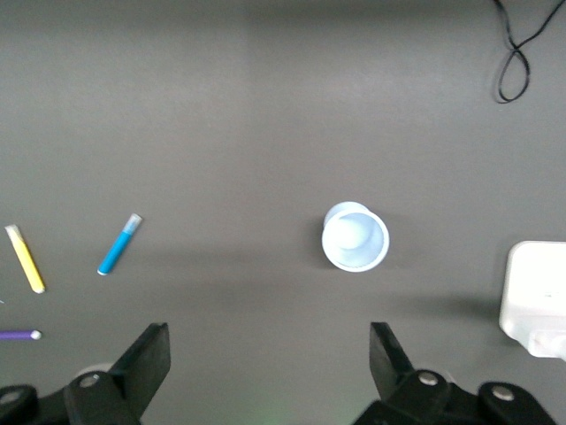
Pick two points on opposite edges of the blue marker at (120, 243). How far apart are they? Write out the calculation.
Real size: about 13.1 cm
Edges: (101, 275), (138, 215)
Apparent size = sqrt((138 - 101)^2 + (275 - 215)^2) = 70 px
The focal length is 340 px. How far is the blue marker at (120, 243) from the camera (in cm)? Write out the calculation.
Depth = focal length * real size / apparent size = 340 * 13.1 / 70 = 63.6 cm
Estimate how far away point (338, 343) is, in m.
0.609
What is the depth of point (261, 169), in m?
0.564
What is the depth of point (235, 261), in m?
0.597
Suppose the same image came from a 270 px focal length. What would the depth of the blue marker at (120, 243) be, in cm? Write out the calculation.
Depth = focal length * real size / apparent size = 270 * 13.1 / 70 = 50.5 cm
